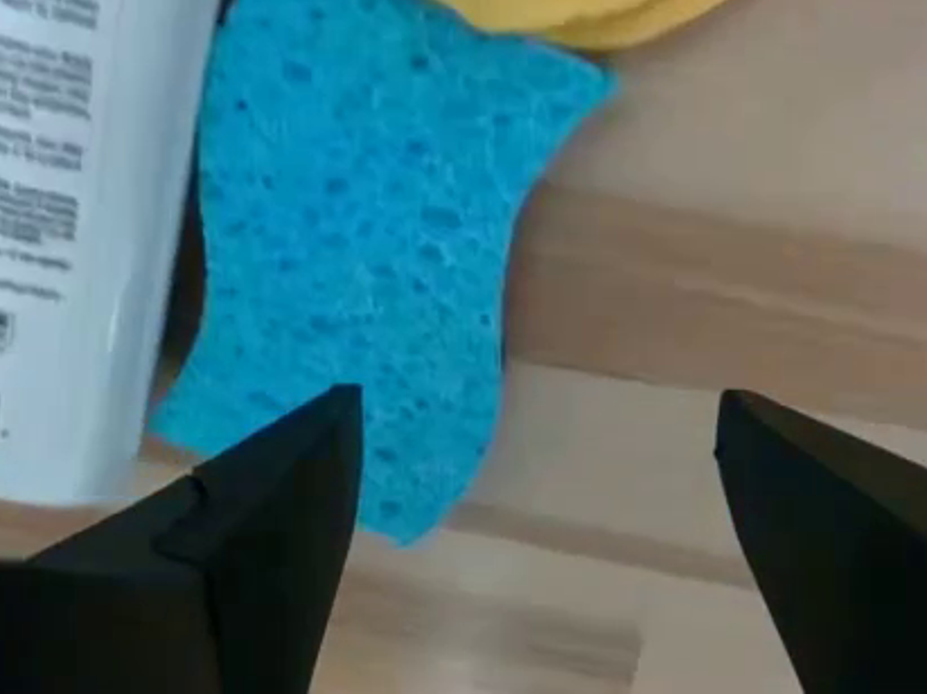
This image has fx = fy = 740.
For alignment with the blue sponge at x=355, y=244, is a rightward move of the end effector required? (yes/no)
No.
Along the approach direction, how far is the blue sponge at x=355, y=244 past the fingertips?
Around 3.5 cm.
